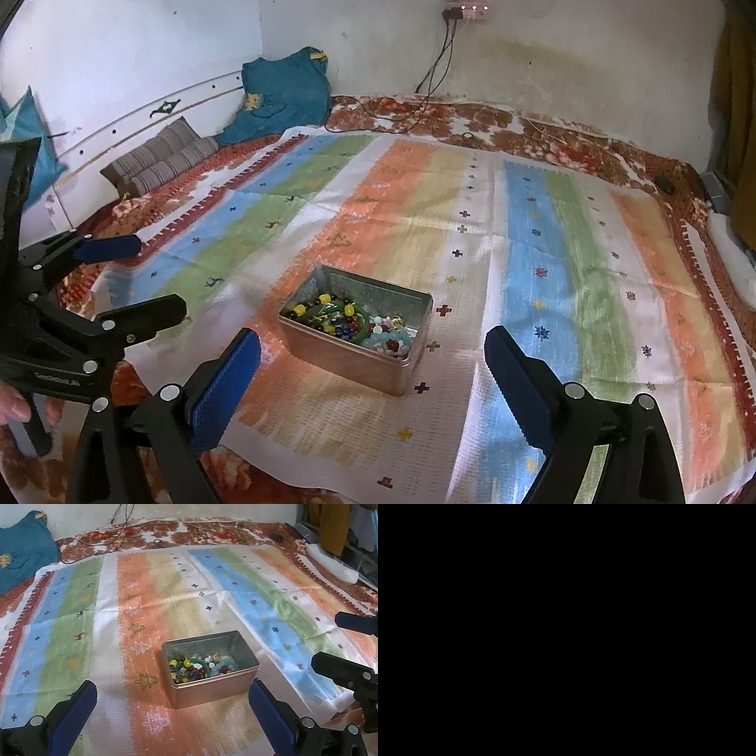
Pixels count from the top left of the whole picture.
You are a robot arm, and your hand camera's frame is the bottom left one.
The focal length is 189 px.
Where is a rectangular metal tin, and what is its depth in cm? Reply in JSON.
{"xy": [246, 653], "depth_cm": 30.3}
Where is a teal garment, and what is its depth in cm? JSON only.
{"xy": [22, 550], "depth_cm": 67.7}
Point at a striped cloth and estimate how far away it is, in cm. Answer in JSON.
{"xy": [61, 628], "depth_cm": 42.3}
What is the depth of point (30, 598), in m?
0.545
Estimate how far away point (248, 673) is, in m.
0.264
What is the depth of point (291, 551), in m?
0.895
